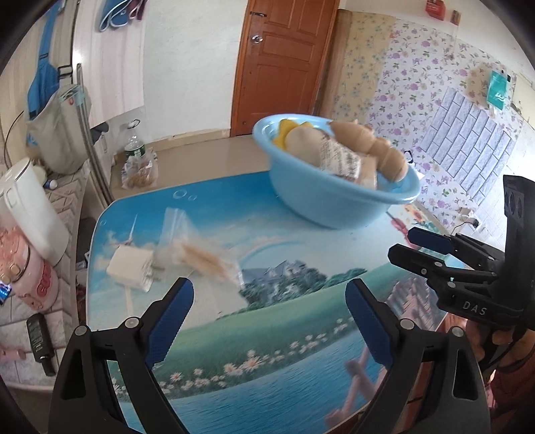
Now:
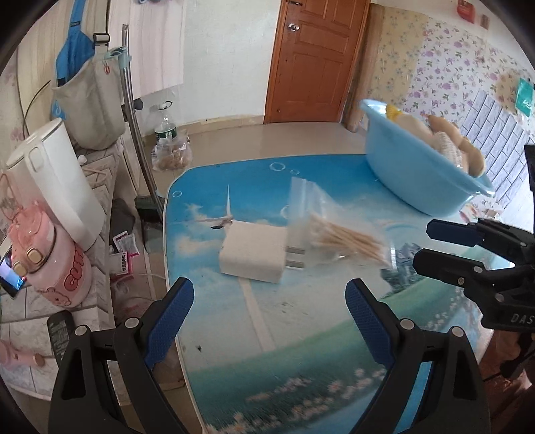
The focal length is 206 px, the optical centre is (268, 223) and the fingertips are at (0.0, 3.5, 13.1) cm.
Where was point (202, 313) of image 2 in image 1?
[102, 308]
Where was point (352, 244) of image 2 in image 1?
[196, 264]
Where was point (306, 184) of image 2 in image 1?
[177, 213]
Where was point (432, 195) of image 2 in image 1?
[325, 208]
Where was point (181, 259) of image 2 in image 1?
[96, 272]
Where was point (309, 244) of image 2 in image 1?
[170, 263]
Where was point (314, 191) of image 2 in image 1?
[180, 219]
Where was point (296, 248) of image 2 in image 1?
[159, 266]
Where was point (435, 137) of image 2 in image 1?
[318, 147]
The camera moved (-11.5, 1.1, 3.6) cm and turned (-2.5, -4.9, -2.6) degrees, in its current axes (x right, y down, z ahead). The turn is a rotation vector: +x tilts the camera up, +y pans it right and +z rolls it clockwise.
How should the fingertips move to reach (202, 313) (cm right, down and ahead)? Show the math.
In image 1: (102, 308)
Lens distortion: too large to triangulate
Estimated depth ≈ 12.8 cm
Right of the camera ≈ -4.6 cm
Down from the camera ≈ 6.2 cm
From the fingertips = (right, down, depth) - fingertips = (-4.6, 6.2, 12.8) - (0.0, 3.5, 13.1) = (-4.6, 2.7, -0.3) cm
Between the fingers? no
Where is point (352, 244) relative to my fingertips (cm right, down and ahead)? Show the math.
In image 1: (196, 264)
Lens distortion: small
With the camera's turn undone = (196, 264) rotated by (2.5, 4.9, 2.6) degrees = (214, 251)
Parallax in x = 214 - 352 = -138 px
Pixels from centre = 214 - 268 = -54 px
Depth = (focal length × move right - pixels from centre × move ahead) / parallax = (206 × (-11.5) - (-54) × 3.6) / (-138) = (-2369 - (-194.4)) / (-138) = -2174.6 / (-138) = 15.8 cm
Right of the camera ≈ 6.8 cm
Down from the camera ≈ 1.7 cm
From the fingertips = (right, down, depth) - fingertips = (6.8, 1.7, 15.8) - (0.0, 3.5, 13.1) = (6.8, -1.8, 2.7) cm
Between the fingers? no
